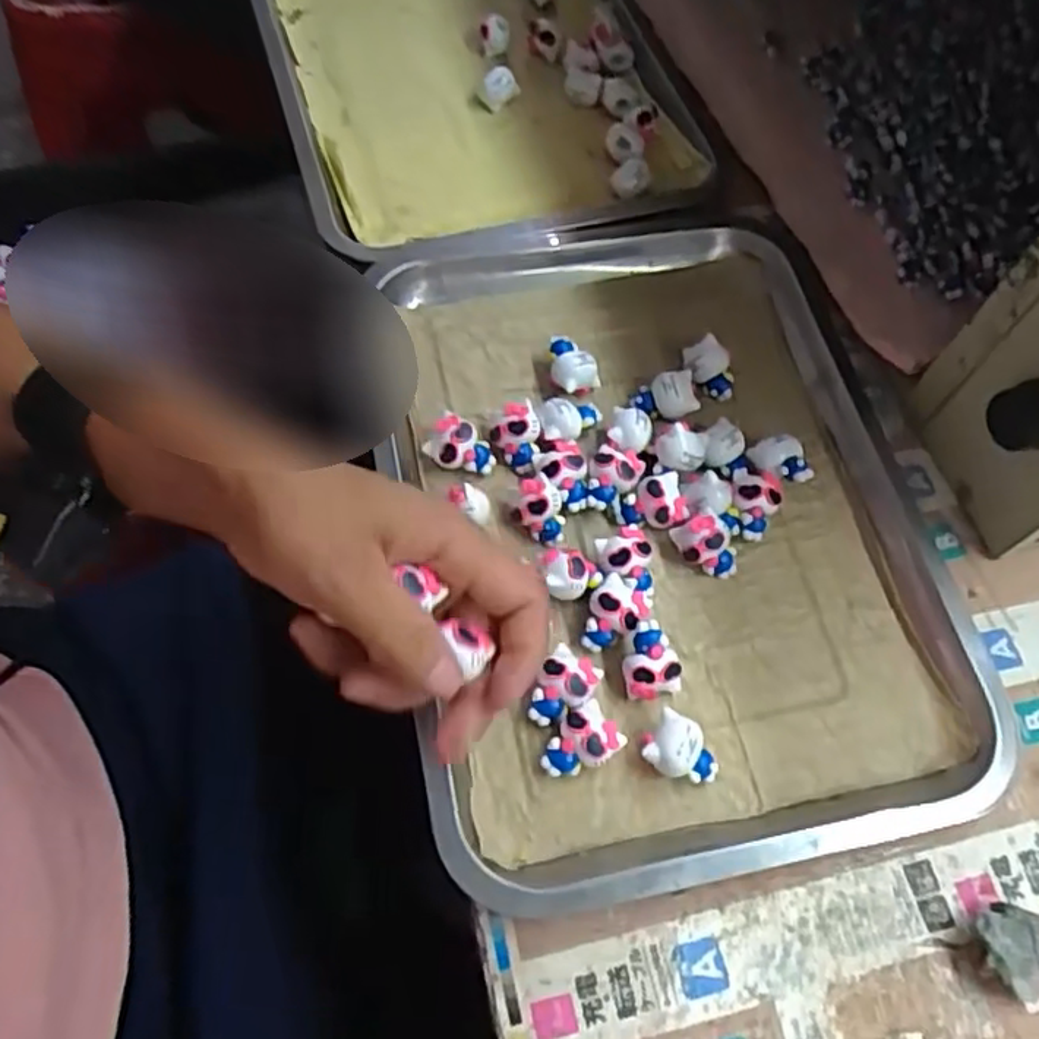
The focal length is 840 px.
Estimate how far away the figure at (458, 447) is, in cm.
43.5
